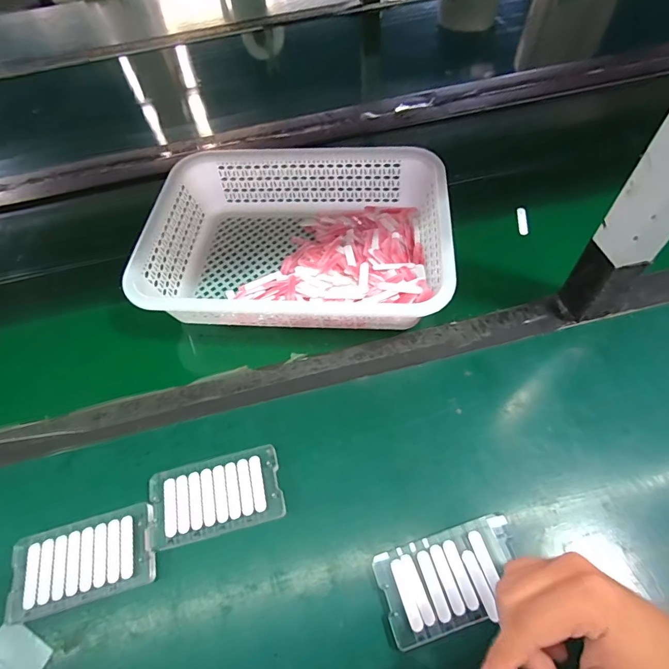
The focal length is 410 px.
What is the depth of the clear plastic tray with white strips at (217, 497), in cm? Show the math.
Endpoints: (150, 530), (284, 495)
True size ≈ 13.2 cm
Size in the image = √((284 - 150)² + (530 - 495)²) = 138 px
Distance = focal length · true size / size in the image = 410 · 13.2 / 138 = 39.2 cm
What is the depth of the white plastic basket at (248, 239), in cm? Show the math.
Endpoints: (122, 276), (457, 274)
True size ≈ 42.4 cm
Size in the image = √((457 - 122)² + (276 - 274)²) = 335 px
Distance = focal length · true size / size in the image = 410 · 42.4 / 335 = 51.9 cm
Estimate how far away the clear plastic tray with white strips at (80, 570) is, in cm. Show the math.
Endpoints: (6, 601), (154, 552)
True size ≈ 14.0 cm
Size in the image = √((154 - 6)² + (601 - 552)²) = 156 px
Distance = focal length · true size / size in the image = 410 · 14.0 / 156 = 36.8 cm
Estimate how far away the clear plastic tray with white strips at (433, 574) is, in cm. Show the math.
Endpoints: (382, 593), (512, 552)
True size ≈ 11.4 cm
Size in the image = √((512 - 382)² + (593 - 552)²) = 136 px
Distance = focal length · true size / size in the image = 410 · 11.4 / 136 = 34.4 cm
